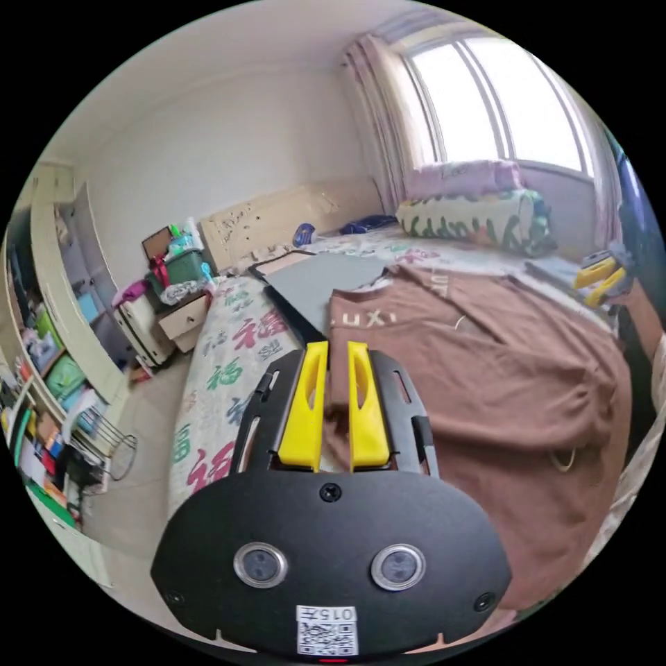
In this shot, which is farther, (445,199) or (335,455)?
(445,199)

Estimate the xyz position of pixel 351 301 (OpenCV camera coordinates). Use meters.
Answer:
(0.045, -0.130, 0.650)

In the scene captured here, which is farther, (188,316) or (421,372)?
(188,316)

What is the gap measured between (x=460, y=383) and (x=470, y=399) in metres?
0.036

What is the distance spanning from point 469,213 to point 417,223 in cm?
51.4

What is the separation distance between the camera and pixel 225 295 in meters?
1.304

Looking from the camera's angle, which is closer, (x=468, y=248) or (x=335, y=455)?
(x=335, y=455)

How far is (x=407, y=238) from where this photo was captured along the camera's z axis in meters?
1.458

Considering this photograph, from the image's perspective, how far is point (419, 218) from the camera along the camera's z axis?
1394 mm

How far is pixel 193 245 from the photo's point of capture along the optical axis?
1707 millimetres

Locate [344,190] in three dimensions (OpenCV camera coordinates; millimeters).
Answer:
(93, -2133, 2299)

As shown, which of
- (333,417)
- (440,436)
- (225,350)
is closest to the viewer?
(440,436)

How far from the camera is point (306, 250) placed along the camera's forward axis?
185.7 cm

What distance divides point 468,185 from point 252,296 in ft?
5.678

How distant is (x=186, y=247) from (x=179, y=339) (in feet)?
3.267

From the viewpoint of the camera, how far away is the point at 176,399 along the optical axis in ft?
4.503

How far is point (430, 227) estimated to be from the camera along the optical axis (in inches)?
52.25

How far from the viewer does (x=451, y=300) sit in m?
0.516

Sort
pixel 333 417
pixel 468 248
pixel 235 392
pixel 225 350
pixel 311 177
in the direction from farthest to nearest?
pixel 311 177, pixel 468 248, pixel 225 350, pixel 235 392, pixel 333 417

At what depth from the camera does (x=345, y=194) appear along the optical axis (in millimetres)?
2329

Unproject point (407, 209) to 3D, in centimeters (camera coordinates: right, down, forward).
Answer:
(64.1, -119.6, 148.9)

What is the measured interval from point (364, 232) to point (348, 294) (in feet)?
6.090

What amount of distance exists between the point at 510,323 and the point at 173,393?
238.8 centimetres
